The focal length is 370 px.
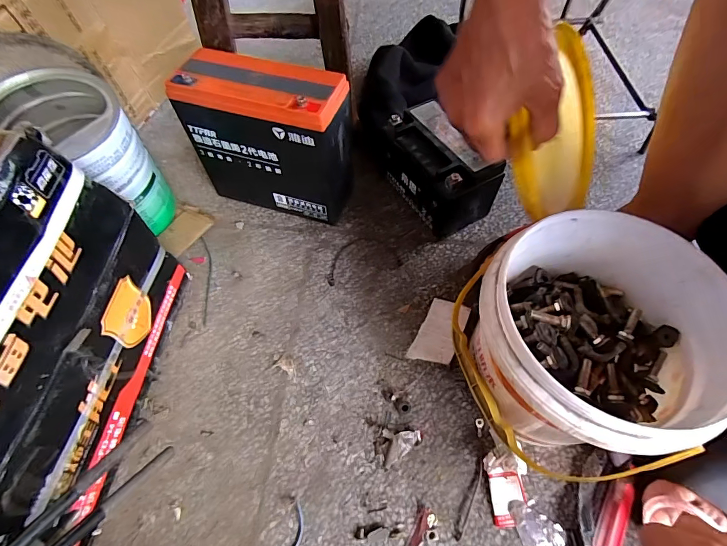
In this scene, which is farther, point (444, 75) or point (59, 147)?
point (59, 147)

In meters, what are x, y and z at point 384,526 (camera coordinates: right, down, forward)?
(0.018, 0.225, 0.328)

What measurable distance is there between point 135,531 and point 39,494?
0.311 ft

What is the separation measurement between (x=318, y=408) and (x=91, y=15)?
510mm

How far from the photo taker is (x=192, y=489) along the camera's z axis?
1.138ft

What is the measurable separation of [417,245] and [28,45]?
461 millimetres

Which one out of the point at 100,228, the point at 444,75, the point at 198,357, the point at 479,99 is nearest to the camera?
the point at 479,99

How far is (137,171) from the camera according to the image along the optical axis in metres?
0.41

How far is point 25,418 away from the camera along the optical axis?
25.7cm

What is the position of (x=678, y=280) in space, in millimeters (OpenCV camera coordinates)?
(251, 6, 291)

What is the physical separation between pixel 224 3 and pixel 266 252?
280 millimetres

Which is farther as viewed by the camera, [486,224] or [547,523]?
[486,224]

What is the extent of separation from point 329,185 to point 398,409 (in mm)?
274

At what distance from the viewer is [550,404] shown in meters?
0.23

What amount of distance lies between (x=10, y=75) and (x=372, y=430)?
0.50 m

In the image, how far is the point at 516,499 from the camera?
0.33m

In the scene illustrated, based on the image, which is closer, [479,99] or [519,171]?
[479,99]

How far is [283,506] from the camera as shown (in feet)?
1.11

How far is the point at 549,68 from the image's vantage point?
0.785 feet

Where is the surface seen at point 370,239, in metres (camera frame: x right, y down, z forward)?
(0.009, -0.045, 0.489)

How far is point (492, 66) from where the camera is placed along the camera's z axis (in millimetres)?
241

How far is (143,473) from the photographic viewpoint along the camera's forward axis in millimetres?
282

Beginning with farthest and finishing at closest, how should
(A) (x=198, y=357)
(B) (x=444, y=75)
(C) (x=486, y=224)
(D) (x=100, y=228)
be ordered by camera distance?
(C) (x=486, y=224), (A) (x=198, y=357), (D) (x=100, y=228), (B) (x=444, y=75)
